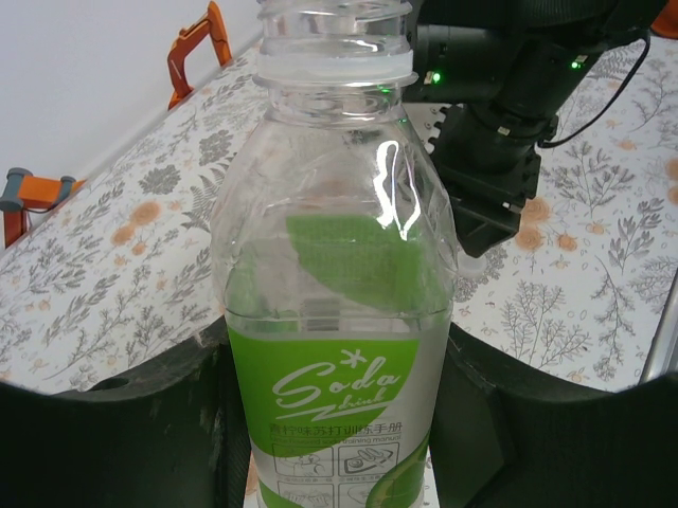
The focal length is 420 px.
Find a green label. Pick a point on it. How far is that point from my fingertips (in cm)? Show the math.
Where the fingertips would meet: at (338, 307), depth ≈ 14.9 cm
Green label: at (323, 391), depth ≈ 9.0 cm
Forward = object depth - fingertip depth = 9.0 - 14.9 = -5.9 cm
Right of the fingertips ≈ -0.4 cm
Down from the fingertips ≈ 1.1 cm
Distance = √(forward² + right² + down²) = √((-5.9)² + (-0.4)² + 1.1²) = 6.0 cm
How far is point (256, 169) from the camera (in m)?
0.088
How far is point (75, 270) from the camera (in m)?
0.521
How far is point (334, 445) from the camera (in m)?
0.099
